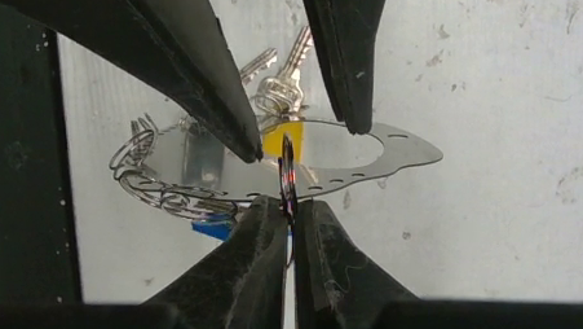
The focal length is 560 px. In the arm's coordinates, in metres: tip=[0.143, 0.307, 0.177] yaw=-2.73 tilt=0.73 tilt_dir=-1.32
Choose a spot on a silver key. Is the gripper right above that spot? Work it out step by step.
Silver key: at (278, 99)
Where the gripper would land: (250, 121)
Gap right in the picture ~ 0.016 m
Gap up in the picture ~ 0.012 m
Picture right, in the arm's axes = (cos(yaw), sin(yaw)) = (cos(-2.73), sin(-2.73)) = (-0.916, -0.400)
Picture up, in the arm's axes = (-sin(yaw), cos(yaw)) = (0.400, -0.916)
Move = gap right * picture right + gap up * picture up = 0.016 * (-0.916, -0.400) + 0.012 * (0.400, -0.916) = (-0.010, -0.017) m
Goal = tip + move = (0.143, 0.307) + (-0.010, -0.017) = (0.133, 0.290) m
Distance to move = sqrt((-0.010)**2 + (-0.017)**2) = 0.01972 m
Lined up (within 0.02 m)? 0.01972 < 0.02, so yes
